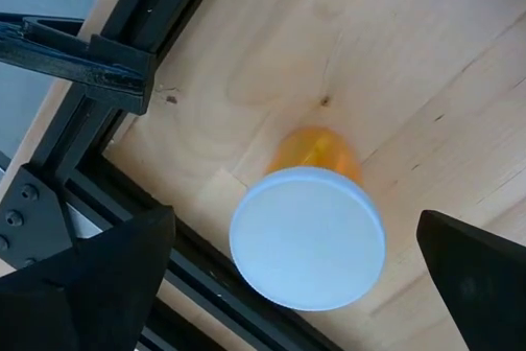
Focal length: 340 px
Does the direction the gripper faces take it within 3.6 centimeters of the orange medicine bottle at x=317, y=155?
Yes
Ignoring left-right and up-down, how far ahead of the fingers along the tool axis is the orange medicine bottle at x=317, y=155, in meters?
I'd say 0.035 meters.
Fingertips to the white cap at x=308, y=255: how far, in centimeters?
Estimated at 1.5 centimeters.
